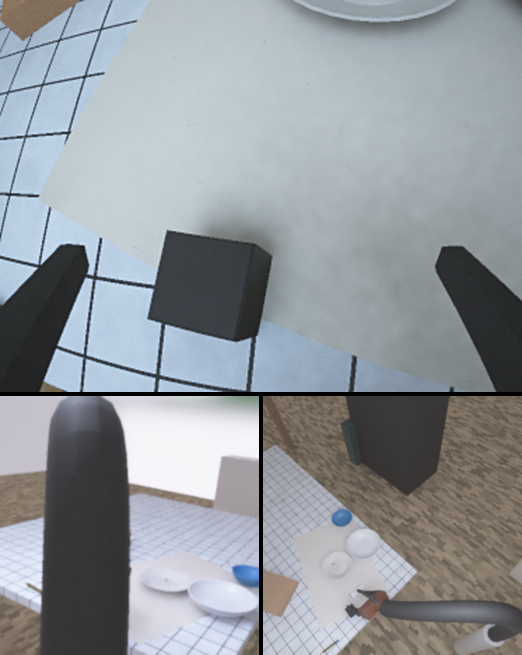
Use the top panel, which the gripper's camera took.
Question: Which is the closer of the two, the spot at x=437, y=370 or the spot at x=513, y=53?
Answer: the spot at x=437, y=370

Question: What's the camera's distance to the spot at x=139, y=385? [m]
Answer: roughly 0.184 m

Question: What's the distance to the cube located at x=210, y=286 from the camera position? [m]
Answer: roughly 0.151 m

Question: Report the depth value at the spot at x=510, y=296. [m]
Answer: roughly 0.068 m

